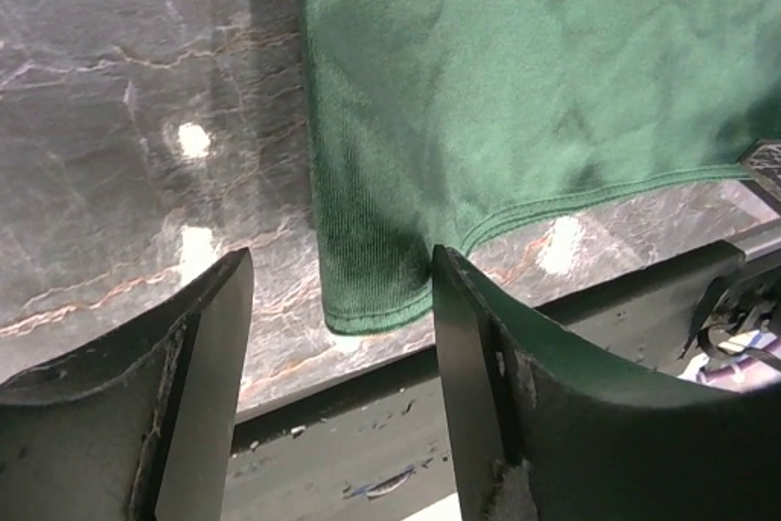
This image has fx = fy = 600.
[request] What side-to-side motion aligns the claw with the cloth @ (562, 15)?
(a) 2.5in to the left (b) 2.5in to the right
[reply] b
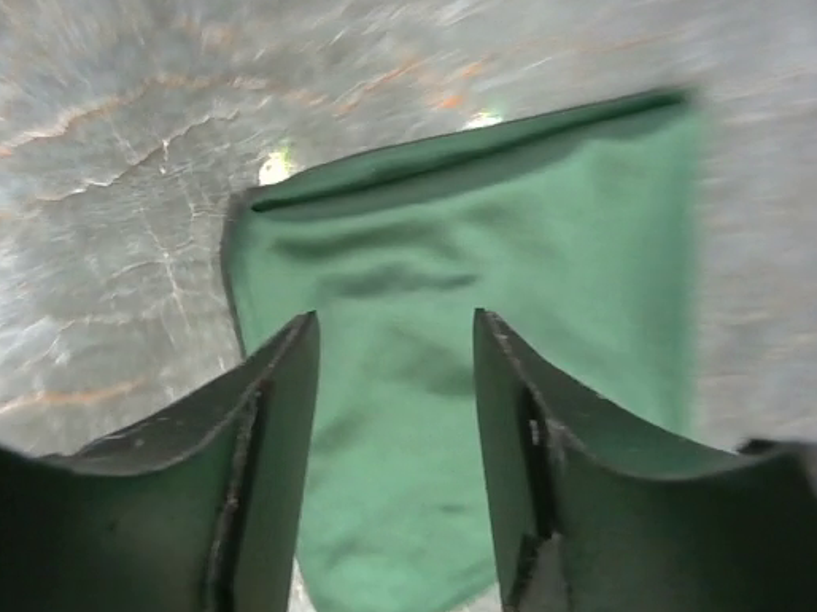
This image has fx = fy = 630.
[request] What side-to-side motion aligns the claw with the cloth @ (545, 220)?
(a) 2.9in to the left (b) 2.9in to the right
[reply] b
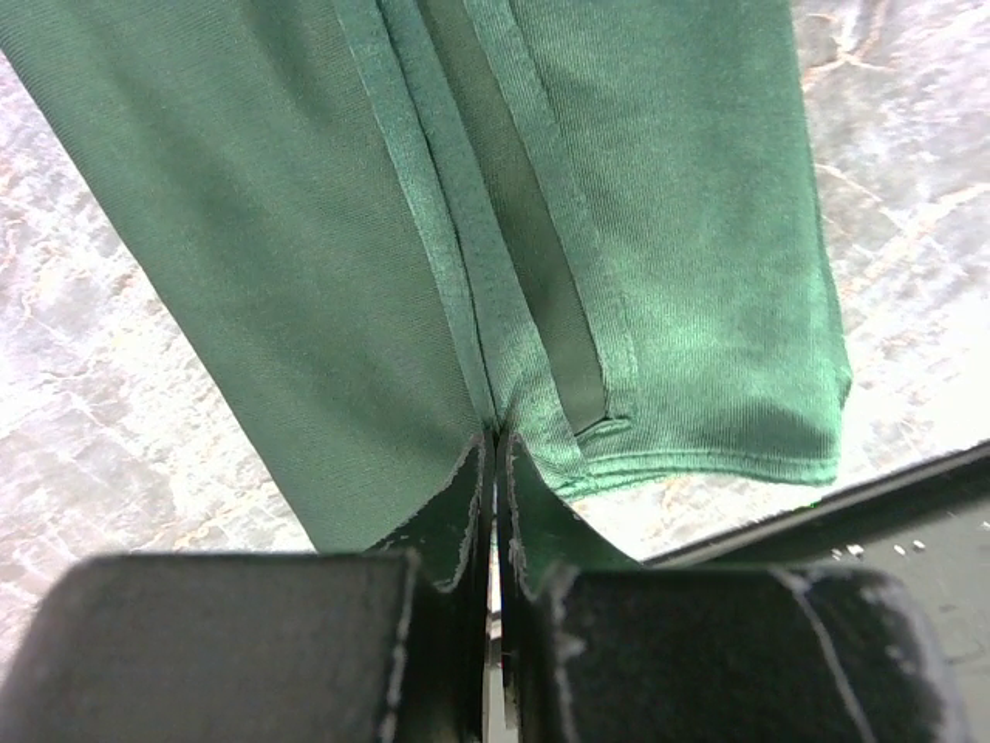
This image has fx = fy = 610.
[request] What side-to-side motion aligns the claw with the cloth @ (427, 223)? Use inches.
[reply] 0.6in to the left
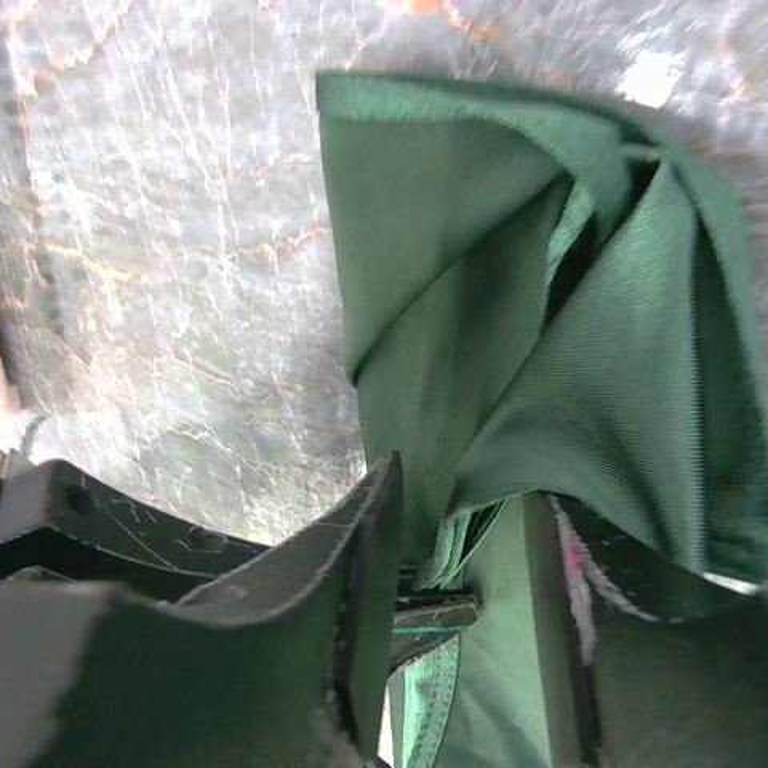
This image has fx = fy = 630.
[request] What side-to-side motion aligns the claw with the cloth @ (543, 256)? Use inches.
[reply] 0.7in to the right
